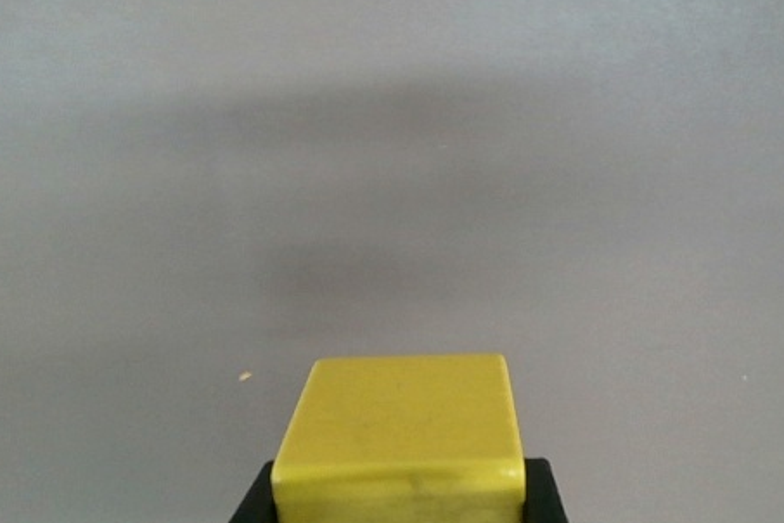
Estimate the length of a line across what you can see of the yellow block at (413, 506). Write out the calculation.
True size ≈ 4.8 cm
Endpoints: (278, 511), (524, 503)
Size in the image = √((524 − 278)² + (511 − 503)²) = 246 px
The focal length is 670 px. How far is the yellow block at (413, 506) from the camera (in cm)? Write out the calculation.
Depth = focal length × true size ÷ size in the image = 670 × 4.8 ÷ 246 = 13.1 cm
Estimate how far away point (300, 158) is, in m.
0.390
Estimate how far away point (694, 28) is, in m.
0.353
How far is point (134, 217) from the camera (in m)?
0.409
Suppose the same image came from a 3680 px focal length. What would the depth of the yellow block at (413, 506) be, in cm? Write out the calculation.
Depth = focal length × true size ÷ size in the image = 3680 × 4.8 ÷ 246 = 71.8 cm
